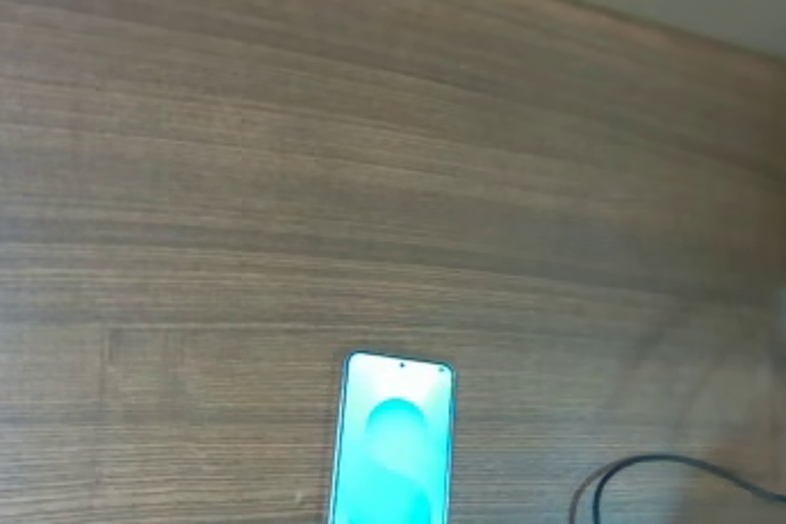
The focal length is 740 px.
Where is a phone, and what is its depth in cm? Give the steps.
Pixel: (397, 399)
Opposite edges: (333, 478), (446, 485)
Apparent size = √((446 − 333)² + (485 − 478)²) = 113 px
Actual size ≈ 6.9 cm
Depth = focal length × actual size / apparent size = 740 × 6.9 / 113 = 45.2 cm
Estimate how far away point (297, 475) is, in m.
0.42
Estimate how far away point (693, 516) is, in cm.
53.1
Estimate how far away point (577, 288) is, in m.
0.53
